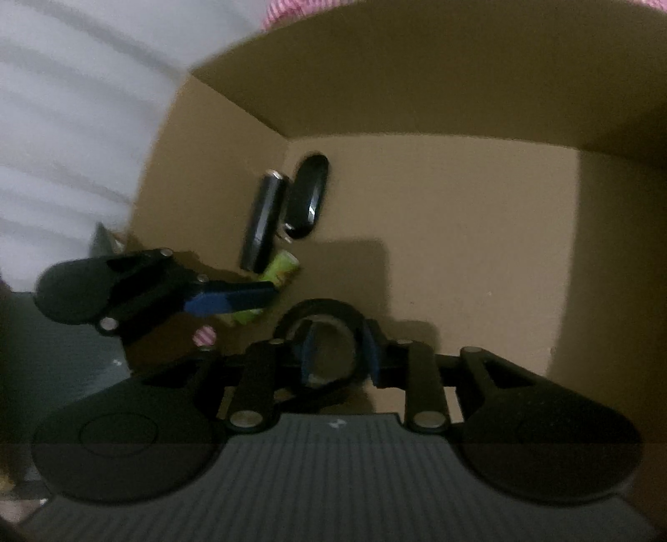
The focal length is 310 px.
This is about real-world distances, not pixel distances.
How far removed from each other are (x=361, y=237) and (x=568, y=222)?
4.95 inches

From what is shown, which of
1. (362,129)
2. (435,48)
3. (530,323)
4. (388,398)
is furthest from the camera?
(362,129)

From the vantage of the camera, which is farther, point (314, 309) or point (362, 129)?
point (362, 129)

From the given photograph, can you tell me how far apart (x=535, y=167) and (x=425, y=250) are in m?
0.08

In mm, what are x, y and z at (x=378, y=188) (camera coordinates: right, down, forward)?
(25, -46, 196)

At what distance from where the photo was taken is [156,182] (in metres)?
0.17

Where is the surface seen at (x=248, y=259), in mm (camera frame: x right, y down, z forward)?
(-68, 0, 227)

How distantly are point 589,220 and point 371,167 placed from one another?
14.0cm

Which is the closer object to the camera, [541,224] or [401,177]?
[541,224]

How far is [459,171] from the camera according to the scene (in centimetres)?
16.9

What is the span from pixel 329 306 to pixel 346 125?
0.12 meters

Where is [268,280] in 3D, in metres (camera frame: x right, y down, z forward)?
(-0.050, 0.015, 0.218)

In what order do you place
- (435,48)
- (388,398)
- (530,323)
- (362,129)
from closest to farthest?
1. (435,48)
2. (530,323)
3. (388,398)
4. (362,129)

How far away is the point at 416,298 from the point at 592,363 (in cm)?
10.9

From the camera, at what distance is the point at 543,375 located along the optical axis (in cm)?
12.8

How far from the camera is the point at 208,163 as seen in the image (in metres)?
0.20

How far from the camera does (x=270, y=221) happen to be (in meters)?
0.23

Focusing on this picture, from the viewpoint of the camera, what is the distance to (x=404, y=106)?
159 mm

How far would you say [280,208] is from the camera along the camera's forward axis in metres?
0.23

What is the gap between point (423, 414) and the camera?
6.0 centimetres

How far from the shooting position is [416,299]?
0.565 ft

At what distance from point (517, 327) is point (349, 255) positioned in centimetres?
11.0
